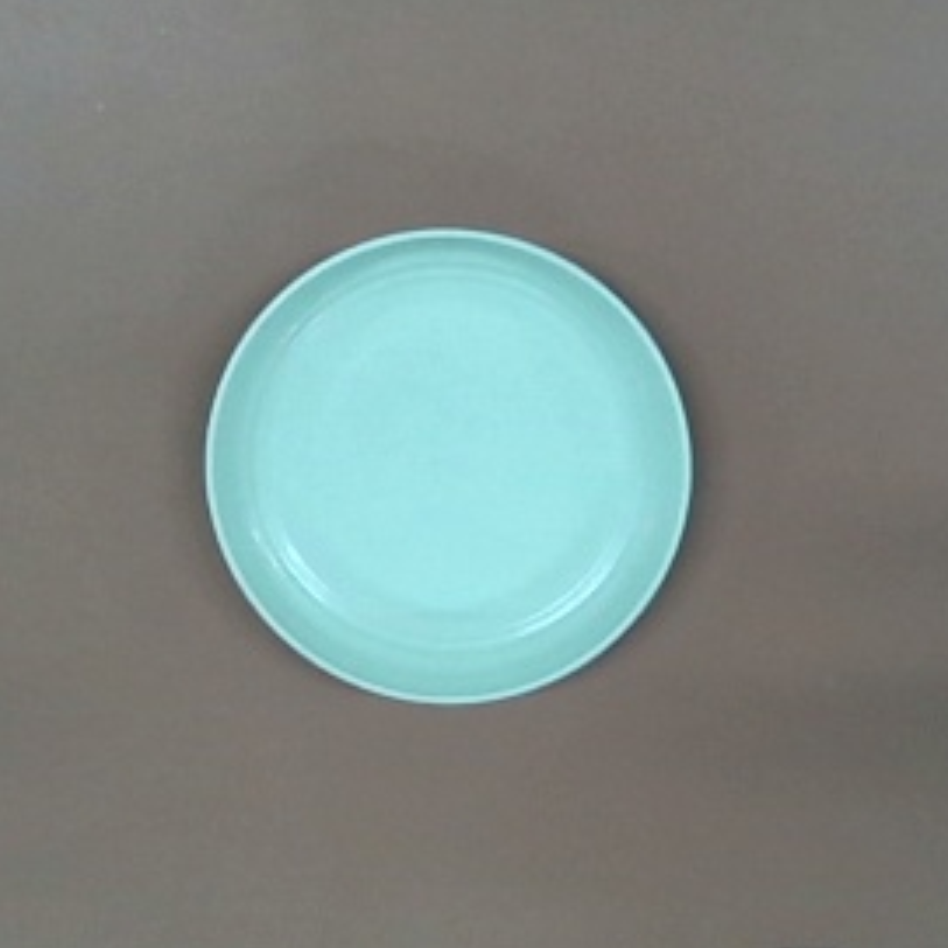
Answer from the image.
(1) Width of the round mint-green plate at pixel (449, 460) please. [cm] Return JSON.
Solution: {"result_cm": 19.9}
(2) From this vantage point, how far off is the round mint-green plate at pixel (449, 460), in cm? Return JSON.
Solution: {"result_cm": 57.3}
